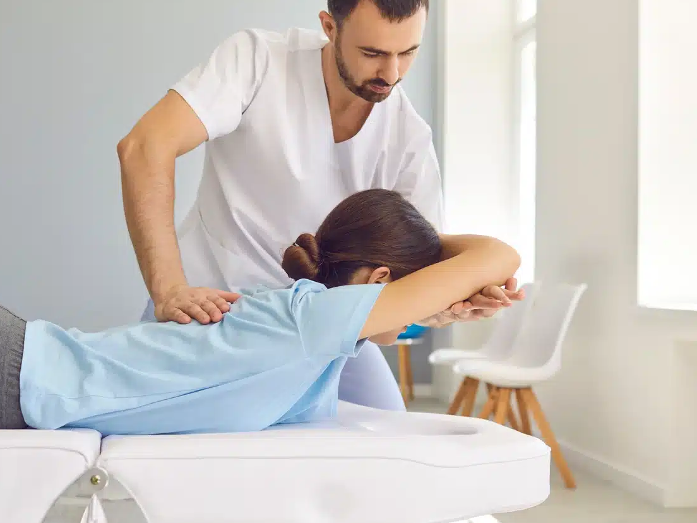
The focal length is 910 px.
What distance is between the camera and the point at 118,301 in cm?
553

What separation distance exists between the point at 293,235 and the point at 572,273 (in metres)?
2.38

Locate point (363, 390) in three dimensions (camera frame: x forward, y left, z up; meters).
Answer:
(1.55, -0.03, -0.22)

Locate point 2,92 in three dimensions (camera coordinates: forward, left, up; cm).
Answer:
(549, 211, 103)

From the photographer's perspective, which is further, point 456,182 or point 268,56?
point 456,182

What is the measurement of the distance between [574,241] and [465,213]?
6.22ft

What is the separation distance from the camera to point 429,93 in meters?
5.94

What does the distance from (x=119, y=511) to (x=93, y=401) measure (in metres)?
0.19

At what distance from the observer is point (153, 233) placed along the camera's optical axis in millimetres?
1389

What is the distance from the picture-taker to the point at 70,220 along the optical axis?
5486 mm

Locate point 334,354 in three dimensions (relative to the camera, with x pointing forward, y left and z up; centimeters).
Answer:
(110, 2, -11)

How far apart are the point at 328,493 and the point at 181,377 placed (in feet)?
0.84

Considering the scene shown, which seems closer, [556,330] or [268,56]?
[268,56]

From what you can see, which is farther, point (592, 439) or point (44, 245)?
point (44, 245)

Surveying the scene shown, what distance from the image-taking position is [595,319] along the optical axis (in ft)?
11.8

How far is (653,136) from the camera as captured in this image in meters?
3.19

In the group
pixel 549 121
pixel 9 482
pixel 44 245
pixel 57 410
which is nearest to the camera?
pixel 9 482

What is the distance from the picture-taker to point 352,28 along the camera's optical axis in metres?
1.51

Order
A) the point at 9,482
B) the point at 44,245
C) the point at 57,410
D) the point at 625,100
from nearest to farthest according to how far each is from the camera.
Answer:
the point at 9,482 → the point at 57,410 → the point at 625,100 → the point at 44,245

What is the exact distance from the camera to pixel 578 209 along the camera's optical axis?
374cm

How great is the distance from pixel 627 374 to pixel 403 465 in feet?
8.33

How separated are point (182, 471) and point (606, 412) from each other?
2.83 m

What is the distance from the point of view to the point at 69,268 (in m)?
5.49
